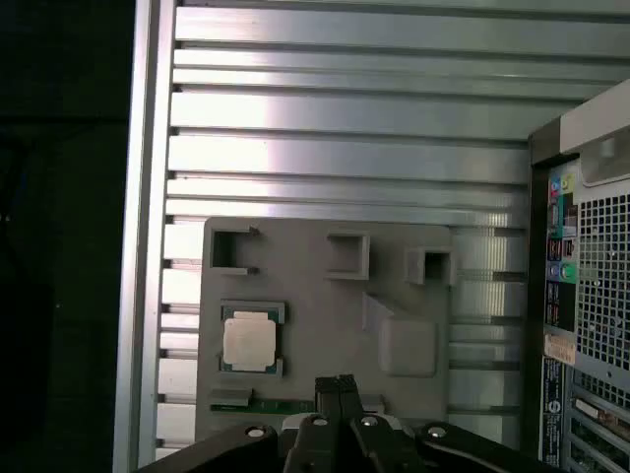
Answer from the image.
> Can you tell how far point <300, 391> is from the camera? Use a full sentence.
The z-distance from the camera to point <300, 391> is 33.9 cm.
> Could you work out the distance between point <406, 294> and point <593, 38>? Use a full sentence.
Measured in 3D, the distance from point <406, 294> to point <593, 38> is 28.7 cm.
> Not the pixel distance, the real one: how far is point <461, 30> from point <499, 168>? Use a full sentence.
The segment joining point <461, 30> and point <499, 168> has a length of 13.0 cm.
